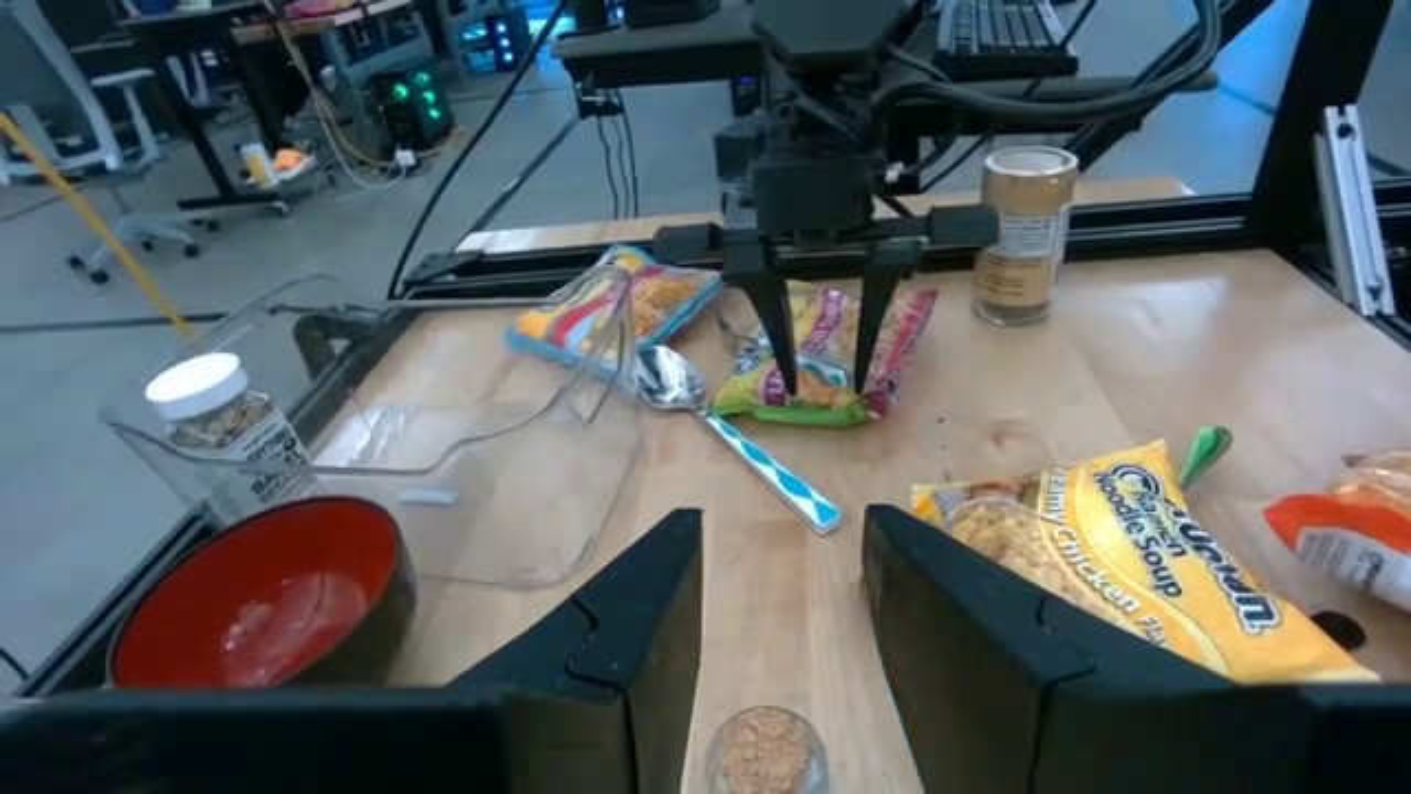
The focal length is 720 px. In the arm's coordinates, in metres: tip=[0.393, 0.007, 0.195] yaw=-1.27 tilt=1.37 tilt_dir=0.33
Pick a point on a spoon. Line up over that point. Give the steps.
Spoon: pixel (669, 378)
Where the gripper would land: below the image
Gap right in the image ≈ -0.060 m
Gap up in the image ≈ 0.334 m
Image right, in the arm's axes = (cos(yaw), sin(yaw)) = (cos(-1.27), sin(-1.27)) = (0.296, -0.955)
Image up, in the arm's axes = (-sin(yaw), cos(yaw)) = (0.955, 0.296)
Move = gap right * image right + gap up * image up = -0.060 * (0.296, -0.955) + 0.334 * (0.955, 0.296) = (0.301, 0.156) m
New position = tip + move = (0.393, 0.007) + (0.301, 0.156) = (0.694, 0.163) m
Length of the move = sqrt(0.301^2 + 0.156^2) = 0.339 m
Lined up to begin with (within 0.02 m)? 0.339 >= 0.02, so no
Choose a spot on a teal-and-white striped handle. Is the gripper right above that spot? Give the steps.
Teal-and-white striped handle: pixel (801, 495)
Where the gripper would land: below the image
Gap right in the image ≈ 0.017 m
Gap up in the image ≈ 0.216 m
Image right, in the arm's axes = (cos(yaw), sin(yaw)) = (cos(-1.27), sin(-1.27)) = (0.296, -0.955)
Image up, in the arm's axes = (-sin(yaw), cos(yaw)) = (0.955, 0.296)
Move = gap right * image right + gap up * image up = 0.017 * (0.296, -0.955) + 0.216 * (0.955, 0.296) = (0.211, 0.048) m
New position = tip + move = (0.393, 0.007) + (0.211, 0.048) = (0.604, 0.055) m
Length of the move = sqrt(0.211^2 + 0.048^2) = 0.216 m
Lined up (within 0.02 m)? 0.216 >= 0.02, so no
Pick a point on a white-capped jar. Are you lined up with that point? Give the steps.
White-capped jar: pixel (228, 426)
Where the gripper would land: below the image
Gap right in the image ≈ -0.274 m
Gap up in the image ≈ 0.219 m
Image right, in the arm's axes = (cos(yaw), sin(yaw)) = (cos(-1.27), sin(-1.27)) = (0.296, -0.955)
Image up, in the arm's axes = (-sin(yaw), cos(yaw)) = (0.955, 0.296)
Move = gap right * image right + gap up * image up = -0.274 * (0.296, -0.955) + 0.219 * (0.955, 0.296) = (0.128, 0.326) m
New position = tip + move = (0.393, 0.007) + (0.128, 0.326) = (0.521, 0.333) m
Length of the move = sqrt(0.128^2 + 0.326^2) = 0.350 m
Lined up (within 0.02 m)? 0.350 >= 0.02, so no
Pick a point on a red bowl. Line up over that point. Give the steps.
Red bowl: pixel (281, 607)
Where the gripper would land: below the image
Gap right in the image ≈ -0.229 m
Gap up in the image ≈ 0.144 m
Image right, in the arm's axes = (cos(yaw), sin(yaw)) = (cos(-1.27), sin(-1.27)) = (0.296, -0.955)
Image up, in the arm's axes = (-sin(yaw), cos(yaw)) = (0.955, 0.296)
Move = gap right * image right + gap up * image up = -0.229 * (0.296, -0.955) + 0.144 * (0.955, 0.296) = (0.070, 0.261) m
New position = tip + move = (0.393, 0.007) + (0.070, 0.261) = (0.463, 0.268) m
Length of the move = sqrt(0.070^2 + 0.261^2) = 0.270 m
Lined up to begin with (within 0.02 m)? 0.270 >= 0.02, so no
